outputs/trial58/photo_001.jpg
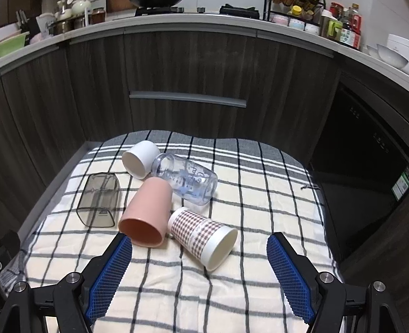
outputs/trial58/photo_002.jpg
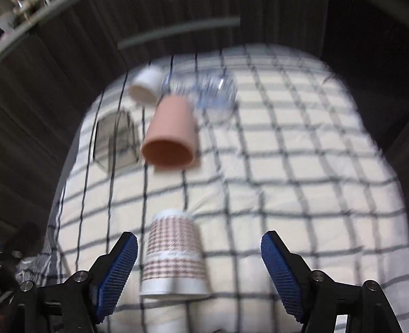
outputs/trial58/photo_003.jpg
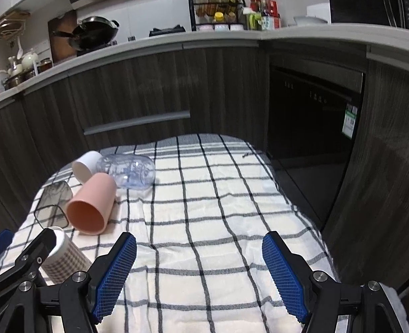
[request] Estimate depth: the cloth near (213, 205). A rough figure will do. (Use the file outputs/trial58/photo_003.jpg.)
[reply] approximately 35 centimetres
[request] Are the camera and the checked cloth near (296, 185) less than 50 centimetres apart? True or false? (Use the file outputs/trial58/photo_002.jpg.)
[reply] true
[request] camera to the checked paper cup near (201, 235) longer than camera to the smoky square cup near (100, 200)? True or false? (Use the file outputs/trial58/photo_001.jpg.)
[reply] false
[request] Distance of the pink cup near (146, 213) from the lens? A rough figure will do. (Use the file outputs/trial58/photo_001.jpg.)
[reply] approximately 29 centimetres
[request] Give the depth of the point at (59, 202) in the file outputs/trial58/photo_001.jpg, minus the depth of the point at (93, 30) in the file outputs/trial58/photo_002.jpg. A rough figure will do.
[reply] -36 centimetres
